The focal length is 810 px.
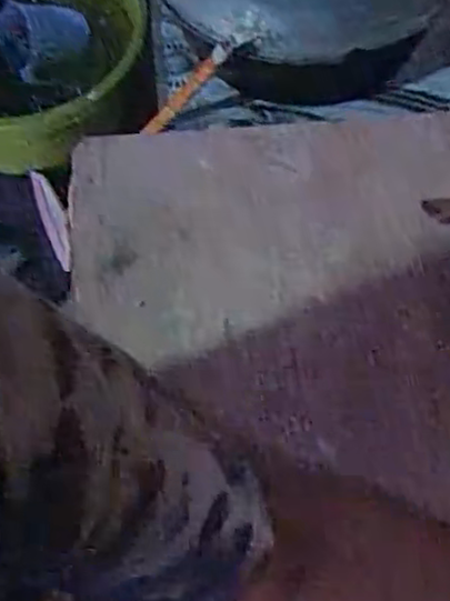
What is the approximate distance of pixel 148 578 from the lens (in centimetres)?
32.4

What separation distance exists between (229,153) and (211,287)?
0.372 ft

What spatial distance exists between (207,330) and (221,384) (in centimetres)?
4.0

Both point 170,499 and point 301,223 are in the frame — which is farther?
point 301,223

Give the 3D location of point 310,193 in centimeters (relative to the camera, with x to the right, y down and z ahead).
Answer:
(6.5, -8.2, 61.8)

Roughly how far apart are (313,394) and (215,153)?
0.666ft

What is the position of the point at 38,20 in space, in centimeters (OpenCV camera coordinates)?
(-42.0, -63.0, 180.8)

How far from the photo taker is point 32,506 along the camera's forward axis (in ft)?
0.930

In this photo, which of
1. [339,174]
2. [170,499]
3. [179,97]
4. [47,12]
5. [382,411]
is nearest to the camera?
[170,499]

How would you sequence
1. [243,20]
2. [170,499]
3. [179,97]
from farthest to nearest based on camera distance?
[179,97] → [243,20] → [170,499]

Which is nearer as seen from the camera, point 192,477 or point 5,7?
point 192,477

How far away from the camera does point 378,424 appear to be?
56.3 cm

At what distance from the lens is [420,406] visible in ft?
1.826

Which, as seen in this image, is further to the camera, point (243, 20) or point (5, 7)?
point (5, 7)

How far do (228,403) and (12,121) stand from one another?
1.154 meters

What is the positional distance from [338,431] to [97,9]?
1482 millimetres

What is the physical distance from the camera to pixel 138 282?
0.606 meters

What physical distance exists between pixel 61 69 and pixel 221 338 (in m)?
1.418

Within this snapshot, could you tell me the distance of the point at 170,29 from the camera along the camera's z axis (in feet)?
4.532

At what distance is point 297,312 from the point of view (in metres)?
0.578

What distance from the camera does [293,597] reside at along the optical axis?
0.421m

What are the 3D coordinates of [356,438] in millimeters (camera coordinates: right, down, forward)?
(90, 94, 564)

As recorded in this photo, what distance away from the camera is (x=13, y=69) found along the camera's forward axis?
5.981ft
